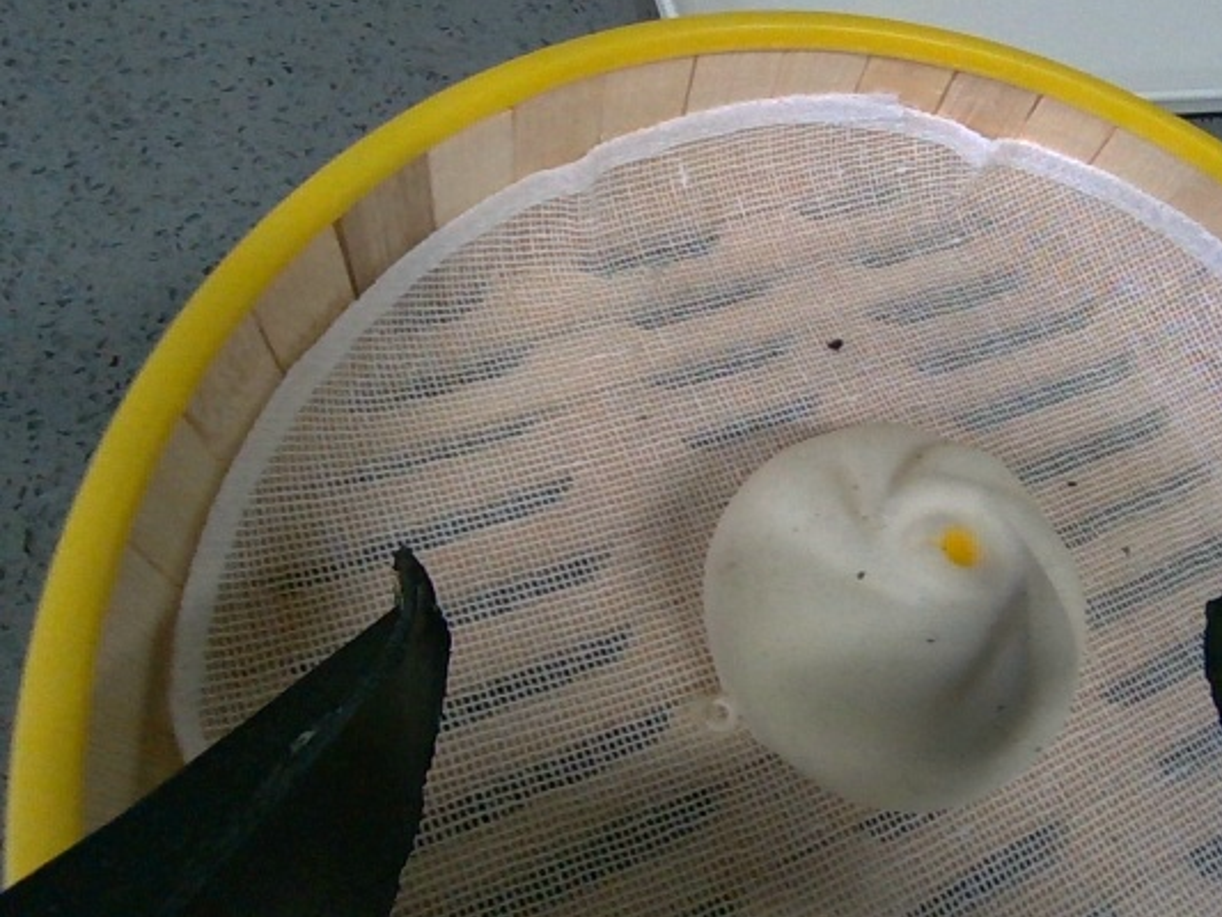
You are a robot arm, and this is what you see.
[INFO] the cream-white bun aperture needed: 5.4 centimetres.
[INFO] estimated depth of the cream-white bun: 11.7 centimetres.
